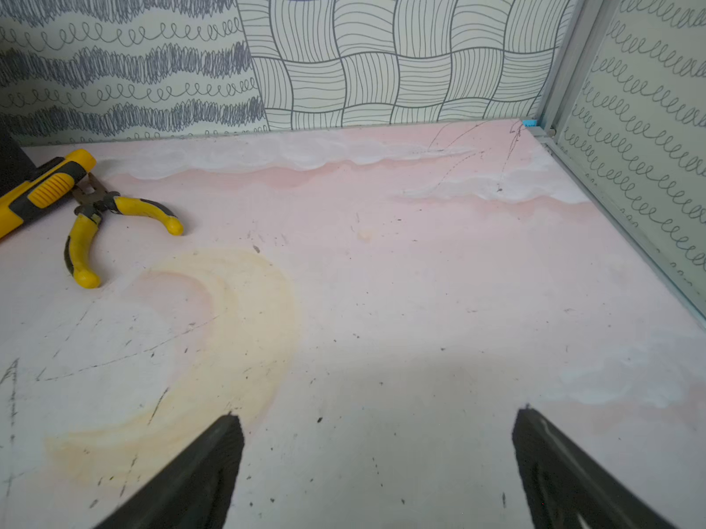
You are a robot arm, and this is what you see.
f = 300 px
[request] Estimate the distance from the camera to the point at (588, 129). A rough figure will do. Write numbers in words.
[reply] Thirty-four centimetres
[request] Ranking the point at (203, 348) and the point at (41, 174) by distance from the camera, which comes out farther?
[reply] The point at (41, 174)
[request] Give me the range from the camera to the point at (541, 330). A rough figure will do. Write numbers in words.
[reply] Nineteen centimetres
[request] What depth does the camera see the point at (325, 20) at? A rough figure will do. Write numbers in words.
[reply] Thirty-three centimetres
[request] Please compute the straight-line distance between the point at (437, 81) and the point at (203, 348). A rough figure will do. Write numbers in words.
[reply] Thirty-eight centimetres
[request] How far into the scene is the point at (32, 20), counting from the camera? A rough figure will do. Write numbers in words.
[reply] Thirty-three centimetres
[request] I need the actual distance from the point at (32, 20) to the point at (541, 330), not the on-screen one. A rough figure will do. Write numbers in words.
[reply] Fifty-six centimetres
